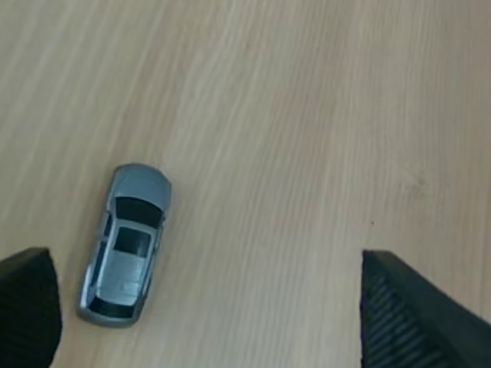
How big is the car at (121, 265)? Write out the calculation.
Actual span ≈ 6.8 cm
Endpoints: (105, 326), (148, 166)
Apparent span = √((148 - 105)² + (326 - 166)²) = 166 px
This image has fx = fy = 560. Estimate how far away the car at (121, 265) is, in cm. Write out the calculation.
Depth = focal length · actual span / apparent span = 560 · 6.8 / 166 = 22.9 cm
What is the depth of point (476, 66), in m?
0.371
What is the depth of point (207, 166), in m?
0.270
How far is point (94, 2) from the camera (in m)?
0.275
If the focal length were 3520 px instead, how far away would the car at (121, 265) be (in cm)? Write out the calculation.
Depth = focal length · actual span / apparent span = 3520 · 6.8 / 166 = 144.2 cm
